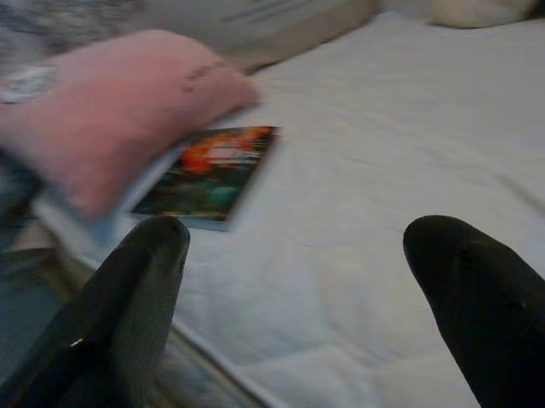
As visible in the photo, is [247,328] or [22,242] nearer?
[247,328]

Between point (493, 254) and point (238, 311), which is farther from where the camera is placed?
point (238, 311)

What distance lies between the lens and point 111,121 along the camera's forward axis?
0.462m

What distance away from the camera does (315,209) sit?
38.5 cm

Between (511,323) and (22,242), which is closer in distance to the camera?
(511,323)

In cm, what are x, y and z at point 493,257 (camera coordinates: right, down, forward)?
(4.6, 1.2, 7.2)

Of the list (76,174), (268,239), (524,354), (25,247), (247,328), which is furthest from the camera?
(25,247)

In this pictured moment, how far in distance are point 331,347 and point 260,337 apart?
62 mm

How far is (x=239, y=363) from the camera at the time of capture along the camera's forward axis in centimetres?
29.2

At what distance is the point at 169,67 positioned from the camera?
0.534 meters

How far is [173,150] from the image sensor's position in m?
0.538

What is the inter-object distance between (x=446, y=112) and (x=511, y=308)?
0.551 metres

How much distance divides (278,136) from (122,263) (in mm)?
476

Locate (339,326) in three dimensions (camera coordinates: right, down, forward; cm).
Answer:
(5.4, 10.0, 27.7)

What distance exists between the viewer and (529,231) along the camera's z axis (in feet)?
1.028

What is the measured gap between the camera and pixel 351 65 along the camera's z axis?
0.804m

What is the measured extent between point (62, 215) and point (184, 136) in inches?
8.33

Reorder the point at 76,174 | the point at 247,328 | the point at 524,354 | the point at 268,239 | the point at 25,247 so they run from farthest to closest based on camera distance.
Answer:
the point at 25,247 → the point at 76,174 → the point at 268,239 → the point at 247,328 → the point at 524,354

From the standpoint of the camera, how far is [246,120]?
60.9cm

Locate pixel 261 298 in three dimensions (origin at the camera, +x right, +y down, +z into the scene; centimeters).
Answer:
(-1.0, 8.8, 31.3)

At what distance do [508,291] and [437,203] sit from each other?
0.326m

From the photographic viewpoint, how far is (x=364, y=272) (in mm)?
304

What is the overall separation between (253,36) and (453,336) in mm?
881
